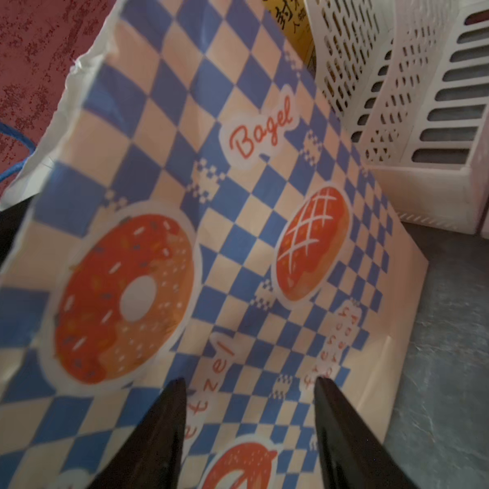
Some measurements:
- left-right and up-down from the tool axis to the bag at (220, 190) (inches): left: 0.4 and up: 2.4
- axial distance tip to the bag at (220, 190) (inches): 1.1
